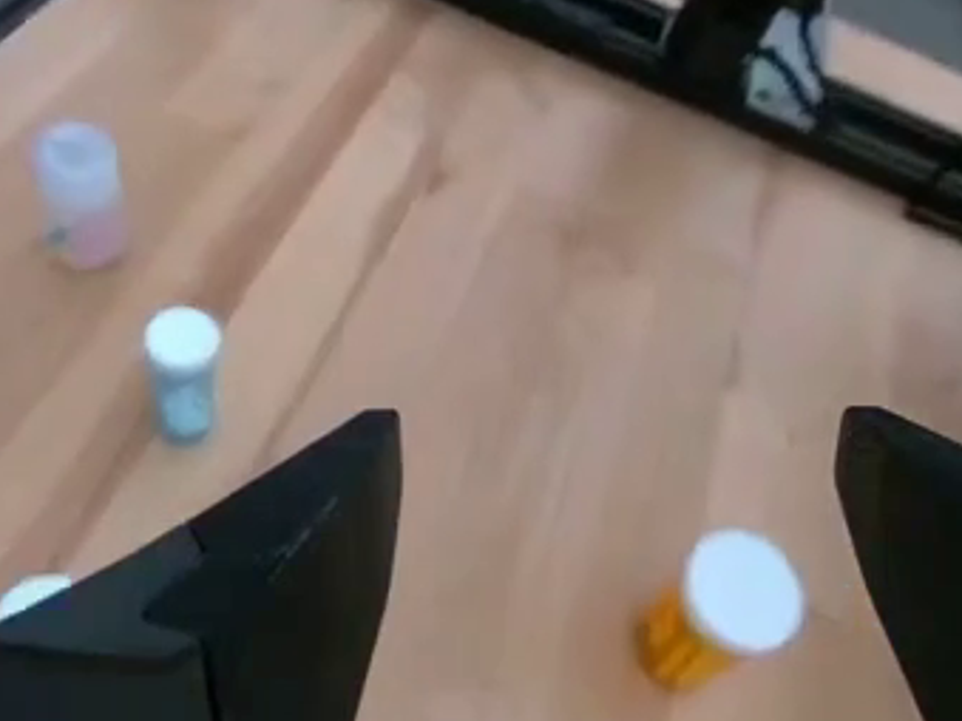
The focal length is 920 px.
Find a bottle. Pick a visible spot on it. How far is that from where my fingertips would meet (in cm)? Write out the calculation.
Where the fingertips would meet: pixel (617, 442), depth: about 10.9 cm
Bottle: pixel (75, 149), depth: about 37.3 cm
Forward = object depth - fingertip depth = 37.3 - 10.9 = 26.4 cm
Right of the fingertips: about -19.6 cm
Down from the fingertips: about -7.5 cm
Distance = sqrt(forward^2 + right^2 + down^2) = sqrt(26.4^2 + (-19.6)^2 + (-7.5)^2) = 33.7 cm
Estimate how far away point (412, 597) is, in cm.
36.1
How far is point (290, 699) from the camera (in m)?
0.071
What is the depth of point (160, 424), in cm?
37.4
